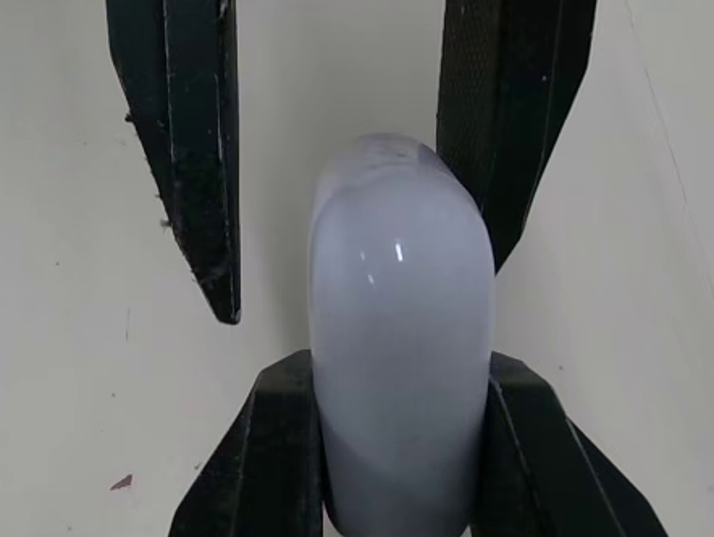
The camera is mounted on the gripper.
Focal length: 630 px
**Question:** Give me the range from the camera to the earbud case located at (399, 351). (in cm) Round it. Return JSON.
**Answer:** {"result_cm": 7}

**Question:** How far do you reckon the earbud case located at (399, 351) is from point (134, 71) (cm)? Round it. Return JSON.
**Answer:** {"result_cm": 5}

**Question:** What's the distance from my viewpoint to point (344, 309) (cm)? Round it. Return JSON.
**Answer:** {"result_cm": 7}

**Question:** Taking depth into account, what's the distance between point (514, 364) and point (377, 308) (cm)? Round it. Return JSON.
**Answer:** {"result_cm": 2}

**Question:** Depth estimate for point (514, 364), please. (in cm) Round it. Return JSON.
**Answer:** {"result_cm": 8}

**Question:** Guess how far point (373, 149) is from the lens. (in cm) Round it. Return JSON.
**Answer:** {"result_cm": 8}

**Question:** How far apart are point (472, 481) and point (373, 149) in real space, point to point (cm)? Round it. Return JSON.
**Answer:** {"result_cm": 4}

